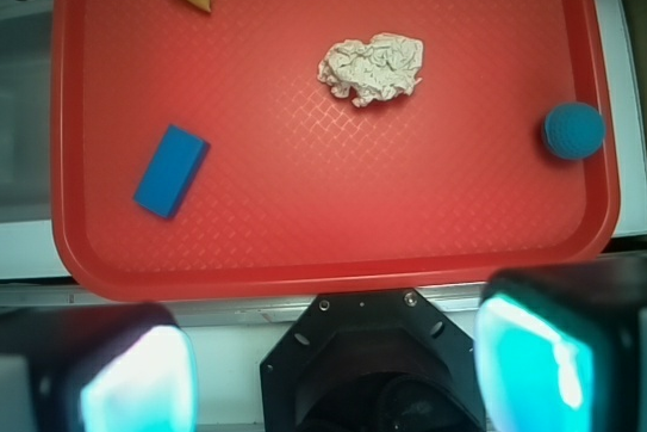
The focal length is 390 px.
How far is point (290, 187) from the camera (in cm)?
28.0
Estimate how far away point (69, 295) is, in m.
0.279
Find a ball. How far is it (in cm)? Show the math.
Position in the image: (573, 129)
Edge pixels: (542, 131), (605, 131)
Apparent span = 605 − 542 = 63 px
Real span ≈ 4.1 cm
Distance from the camera = focal length × real span ÷ apparent span = 390 × 4.1 ÷ 63 = 25.4 cm
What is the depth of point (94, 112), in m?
0.282
